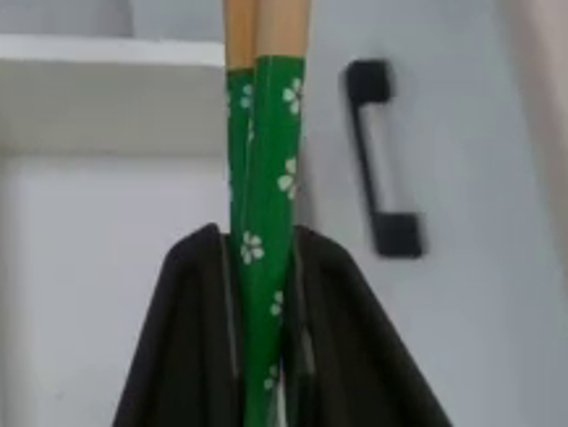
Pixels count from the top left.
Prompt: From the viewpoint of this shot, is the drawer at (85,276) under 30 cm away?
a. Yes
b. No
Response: b.

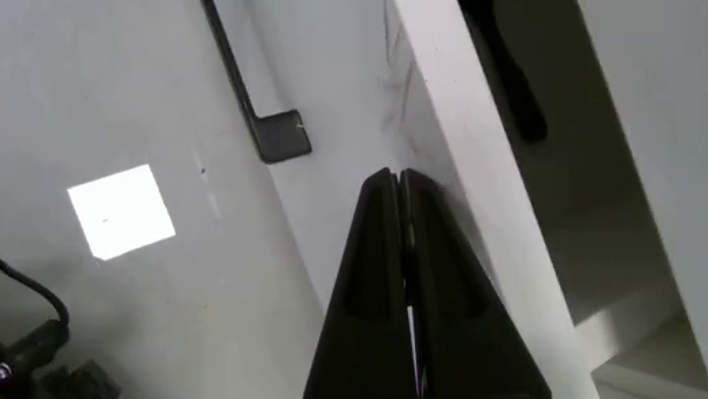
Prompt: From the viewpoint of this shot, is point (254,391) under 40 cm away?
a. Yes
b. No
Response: b.

